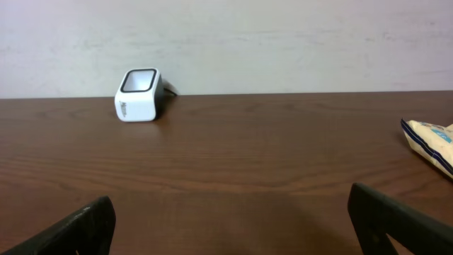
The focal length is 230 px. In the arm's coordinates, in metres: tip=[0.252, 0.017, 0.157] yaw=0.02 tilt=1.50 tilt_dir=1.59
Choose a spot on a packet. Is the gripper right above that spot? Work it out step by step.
Packet: at (429, 137)
Going straight down, the gripper lands: below the picture
Gap right in the picture ≈ 0.290 m
Gap up in the picture ≈ 0.214 m
Picture right, in the arm's axes = (cos(yaw), sin(yaw)) = (cos(0.02), sin(0.02)) = (1.000, 0.020)
Picture up, in the arm's axes = (-sin(yaw), cos(yaw)) = (-0.020, 1.000)
Move = gap right × picture right + gap up × picture up = 0.290 × (1.000, 0.020) + 0.214 × (-0.020, 1.000) = (0.286, 0.220) m
Target = tip + move = (0.252, 0.017) + (0.286, 0.220) = (0.538, 0.237) m
Distance to move = √(0.286² + 0.220²) = 0.361 m
Lined up (within 0.02 m)? 0.361 ≥ 0.02, so no
